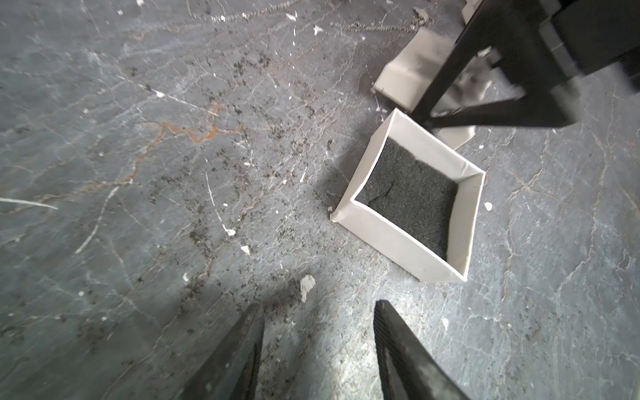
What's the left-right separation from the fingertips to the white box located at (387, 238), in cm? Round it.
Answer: right 4
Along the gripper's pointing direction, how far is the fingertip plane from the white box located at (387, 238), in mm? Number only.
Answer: 36
